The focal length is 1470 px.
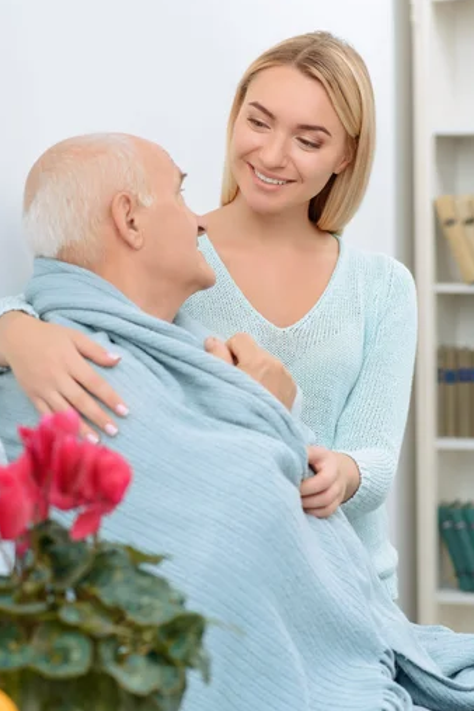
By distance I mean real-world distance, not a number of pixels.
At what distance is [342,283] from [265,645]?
0.90 m

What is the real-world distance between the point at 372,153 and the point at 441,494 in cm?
214

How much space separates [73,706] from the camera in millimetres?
1133

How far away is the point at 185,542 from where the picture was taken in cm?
168

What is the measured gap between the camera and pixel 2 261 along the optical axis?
78.5 inches

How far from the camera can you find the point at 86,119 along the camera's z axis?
2221 mm

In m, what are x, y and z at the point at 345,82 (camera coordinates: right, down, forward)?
(0.17, -0.43, 2.31)

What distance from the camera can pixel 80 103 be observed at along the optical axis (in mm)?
2200

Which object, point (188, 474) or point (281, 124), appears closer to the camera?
point (188, 474)

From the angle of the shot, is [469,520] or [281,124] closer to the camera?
[281,124]

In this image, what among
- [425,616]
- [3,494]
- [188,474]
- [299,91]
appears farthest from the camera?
[425,616]

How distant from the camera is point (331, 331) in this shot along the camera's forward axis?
7.79 ft

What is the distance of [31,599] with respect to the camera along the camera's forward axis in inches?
44.8

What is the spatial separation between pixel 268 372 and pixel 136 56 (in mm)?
722

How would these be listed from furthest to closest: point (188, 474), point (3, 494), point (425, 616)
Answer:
point (425, 616), point (188, 474), point (3, 494)

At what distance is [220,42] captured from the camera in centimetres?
283

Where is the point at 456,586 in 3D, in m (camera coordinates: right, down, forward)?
(0.65, 0.69, 4.34)

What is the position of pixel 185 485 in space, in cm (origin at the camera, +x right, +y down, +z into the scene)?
(-6, 15, 170)

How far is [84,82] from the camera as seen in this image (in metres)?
2.21

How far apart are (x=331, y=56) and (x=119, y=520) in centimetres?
95

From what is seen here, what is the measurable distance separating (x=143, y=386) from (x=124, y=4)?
85 centimetres

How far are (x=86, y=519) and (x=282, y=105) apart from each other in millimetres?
1280

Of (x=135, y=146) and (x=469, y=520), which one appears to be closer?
(x=135, y=146)
